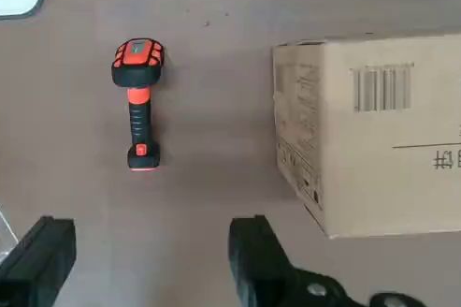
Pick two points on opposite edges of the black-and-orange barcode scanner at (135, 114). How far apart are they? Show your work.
Actual size: about 20.2 cm
Opposite edges: (133, 169), (138, 38)
Apparent size = sqrt((138 - 133)^2 + (169 - 38)^2) = 131 px
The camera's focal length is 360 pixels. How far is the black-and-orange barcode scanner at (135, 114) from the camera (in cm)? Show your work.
Distance from the camera = focal length * actual size / apparent size = 360 * 20.2 / 131 = 55.5 cm
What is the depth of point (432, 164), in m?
0.352
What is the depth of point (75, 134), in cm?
61.1
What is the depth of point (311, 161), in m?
0.403
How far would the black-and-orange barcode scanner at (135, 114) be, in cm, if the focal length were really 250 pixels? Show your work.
Distance from the camera = focal length * actual size / apparent size = 250 * 20.2 / 131 = 38.5 cm
